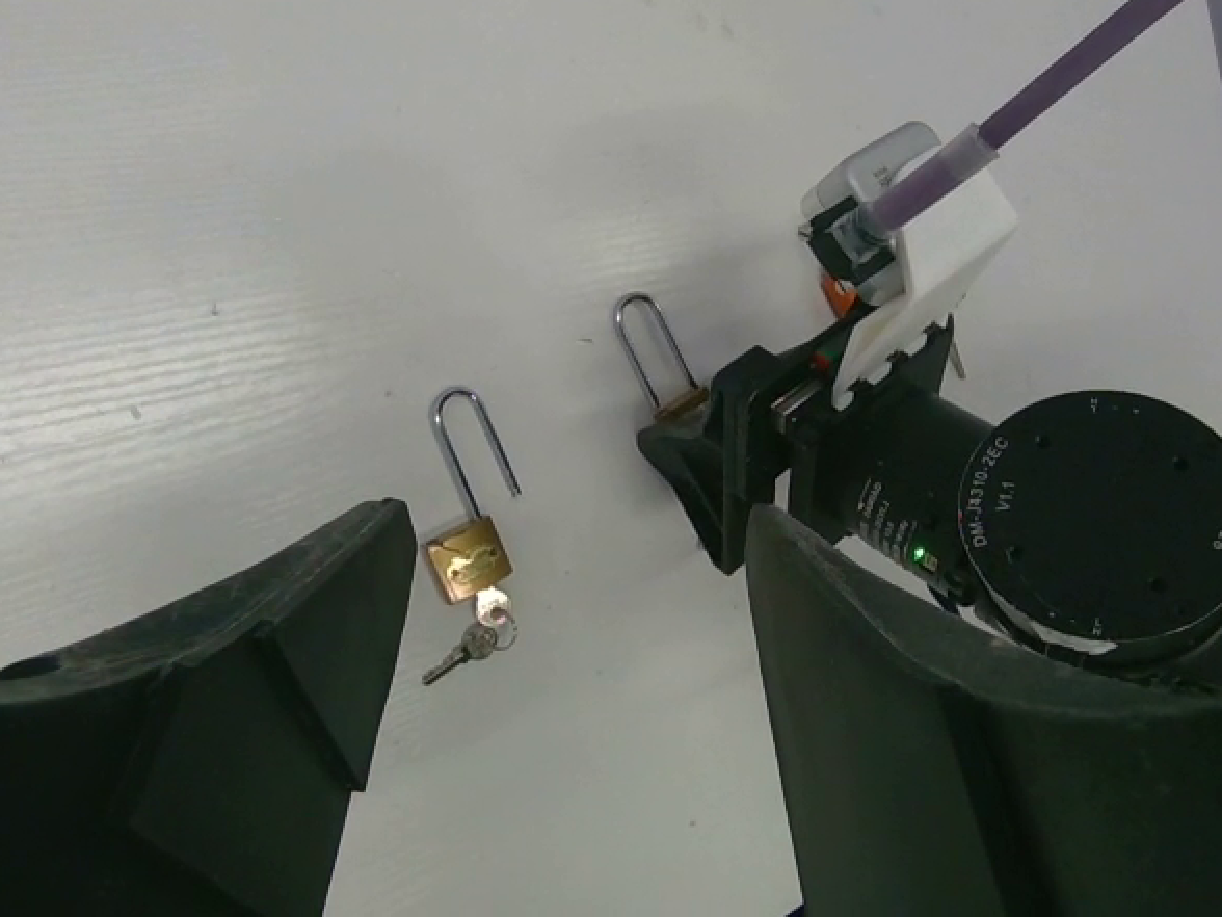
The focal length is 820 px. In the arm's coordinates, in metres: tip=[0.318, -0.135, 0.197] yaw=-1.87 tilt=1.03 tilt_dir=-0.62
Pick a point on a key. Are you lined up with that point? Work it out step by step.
Key: pixel (472, 641)
Going straight down, the gripper lands at: (371, 494)
Offset right in the image ~ 0.043 m
Offset up in the image ~ -0.060 m
Image right, in the arm's axes = (cos(yaw), sin(yaw)) = (cos(-1.87), sin(-1.87)) = (-0.295, -0.956)
Image up, in the arm's axes = (-sin(yaw), cos(yaw)) = (0.956, -0.295)
Move = offset right * image right + offset up * image up = 0.043 * (-0.295, -0.956) + (-0.060) * (0.956, -0.295) = (-0.070, -0.023) m
Goal = tip + move = (0.318, -0.135) + (-0.070, -0.023) = (0.248, -0.158) m
Distance to move = sqrt((-0.070)**2 + (-0.023)**2) = 0.074 m
Lined up (within 0.02 m)? 0.074 >= 0.02, so no
